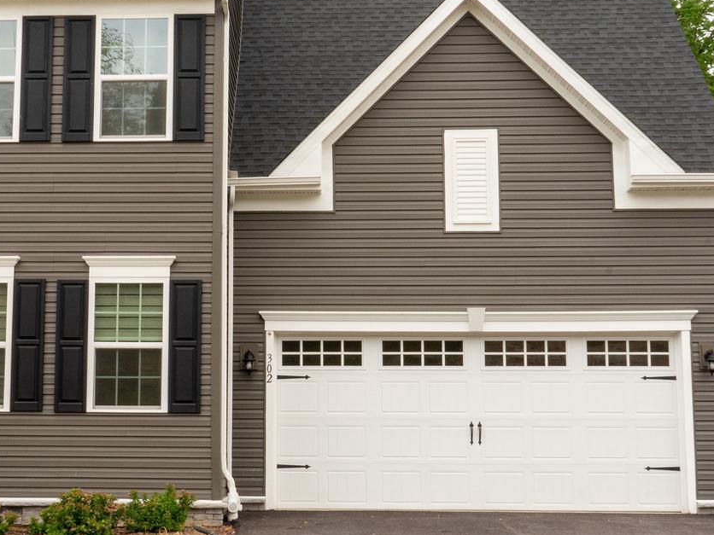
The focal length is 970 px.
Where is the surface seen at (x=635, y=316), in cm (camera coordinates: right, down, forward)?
(340, 61, 1263)

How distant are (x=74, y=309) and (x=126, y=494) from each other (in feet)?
7.12

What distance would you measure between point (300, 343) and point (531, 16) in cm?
644

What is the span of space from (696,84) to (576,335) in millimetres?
4226

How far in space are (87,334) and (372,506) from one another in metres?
4.15

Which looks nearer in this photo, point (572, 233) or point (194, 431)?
point (194, 431)

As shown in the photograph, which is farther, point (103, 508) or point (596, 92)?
point (596, 92)

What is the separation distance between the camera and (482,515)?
1192 cm

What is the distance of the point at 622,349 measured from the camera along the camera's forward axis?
12.7m

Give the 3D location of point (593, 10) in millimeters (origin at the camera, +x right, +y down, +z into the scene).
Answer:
(3539, -3935, 15404)

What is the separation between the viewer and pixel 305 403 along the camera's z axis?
1225cm

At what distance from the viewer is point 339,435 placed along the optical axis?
12255 mm

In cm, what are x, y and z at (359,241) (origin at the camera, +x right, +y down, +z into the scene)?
(1, -34, 1250)

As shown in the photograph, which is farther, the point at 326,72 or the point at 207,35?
the point at 326,72

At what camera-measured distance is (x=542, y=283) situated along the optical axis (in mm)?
12634

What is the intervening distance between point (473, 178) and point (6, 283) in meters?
5.97

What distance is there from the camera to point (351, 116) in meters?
12.5

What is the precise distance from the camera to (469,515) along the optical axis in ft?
39.0

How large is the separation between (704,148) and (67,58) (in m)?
8.11

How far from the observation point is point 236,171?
12410 mm

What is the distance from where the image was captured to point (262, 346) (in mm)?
12196
